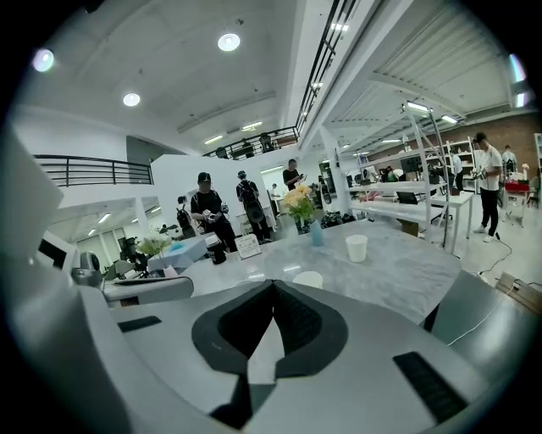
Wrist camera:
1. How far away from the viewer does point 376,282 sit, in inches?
10.6in
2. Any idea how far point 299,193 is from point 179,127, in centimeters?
777.8cm
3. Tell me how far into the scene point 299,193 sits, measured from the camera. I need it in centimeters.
53.4cm
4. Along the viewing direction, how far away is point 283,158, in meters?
4.884m
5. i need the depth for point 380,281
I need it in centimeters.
26.5cm
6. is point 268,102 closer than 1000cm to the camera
yes
